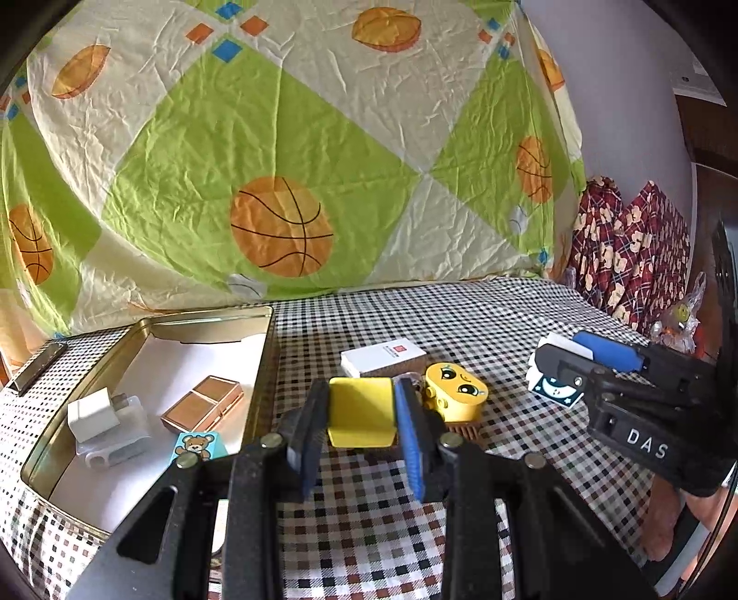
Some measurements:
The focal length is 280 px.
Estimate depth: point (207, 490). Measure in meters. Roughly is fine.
0.06

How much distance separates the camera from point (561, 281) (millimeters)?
652

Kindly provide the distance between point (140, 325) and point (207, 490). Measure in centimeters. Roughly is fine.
33

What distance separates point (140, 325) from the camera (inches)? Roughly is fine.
11

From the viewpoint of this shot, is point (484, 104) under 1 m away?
yep

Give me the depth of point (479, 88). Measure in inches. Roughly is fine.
15

